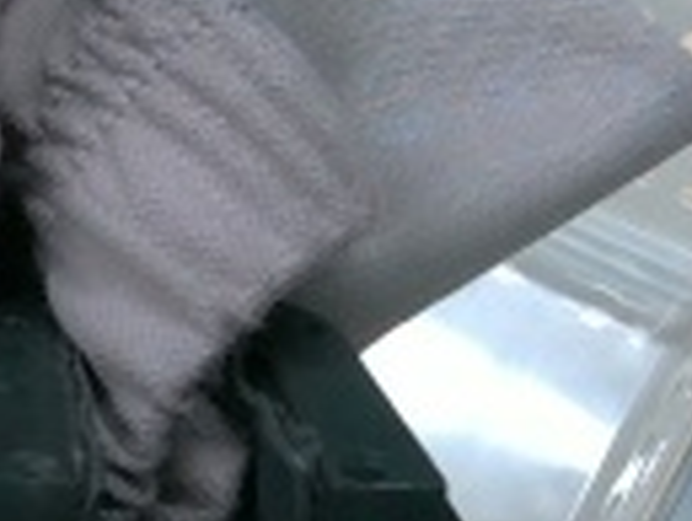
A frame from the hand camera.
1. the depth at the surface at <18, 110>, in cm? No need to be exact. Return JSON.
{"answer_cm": 10}
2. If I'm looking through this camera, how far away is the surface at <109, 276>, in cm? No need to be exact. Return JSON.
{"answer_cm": 10}
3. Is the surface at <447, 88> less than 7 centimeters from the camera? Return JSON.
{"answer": false}
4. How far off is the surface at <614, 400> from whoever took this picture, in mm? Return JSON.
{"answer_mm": 316}
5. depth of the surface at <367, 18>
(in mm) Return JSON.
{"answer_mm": 120}
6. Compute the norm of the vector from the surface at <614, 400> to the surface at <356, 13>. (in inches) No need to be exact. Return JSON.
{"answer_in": 8}
